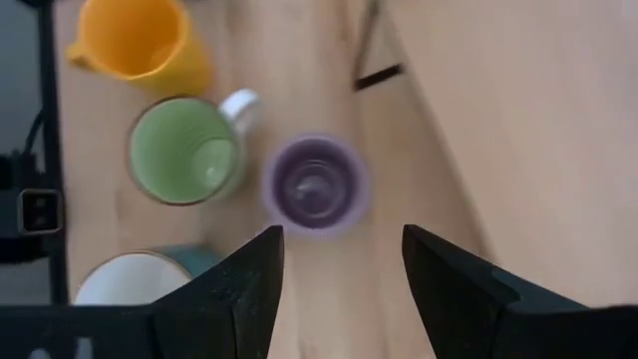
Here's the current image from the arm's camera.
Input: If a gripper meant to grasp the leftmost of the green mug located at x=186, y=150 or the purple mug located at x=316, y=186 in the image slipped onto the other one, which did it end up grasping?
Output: The purple mug
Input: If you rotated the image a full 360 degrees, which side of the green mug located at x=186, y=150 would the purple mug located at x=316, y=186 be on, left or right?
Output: Right
